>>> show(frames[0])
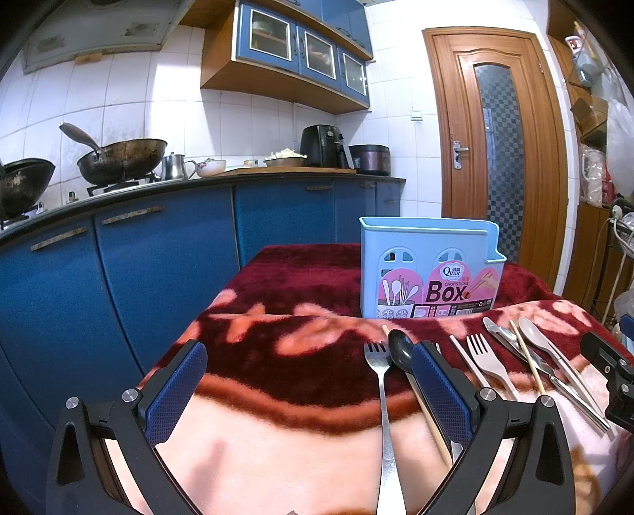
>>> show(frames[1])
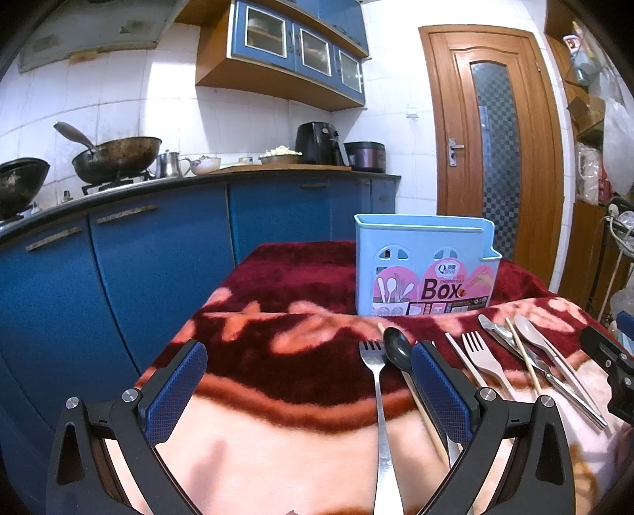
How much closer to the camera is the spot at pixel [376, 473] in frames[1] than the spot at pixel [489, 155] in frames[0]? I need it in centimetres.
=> 94.8 centimeters
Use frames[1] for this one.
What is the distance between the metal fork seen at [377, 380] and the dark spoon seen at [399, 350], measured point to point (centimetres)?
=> approx. 2.9 centimeters
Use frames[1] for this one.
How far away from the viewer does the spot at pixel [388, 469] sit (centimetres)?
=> approx. 10.1 centimeters
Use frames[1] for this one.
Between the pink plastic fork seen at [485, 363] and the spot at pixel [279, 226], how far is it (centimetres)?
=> approx. 71.7 centimeters
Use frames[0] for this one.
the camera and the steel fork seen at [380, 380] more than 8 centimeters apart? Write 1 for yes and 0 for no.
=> 1
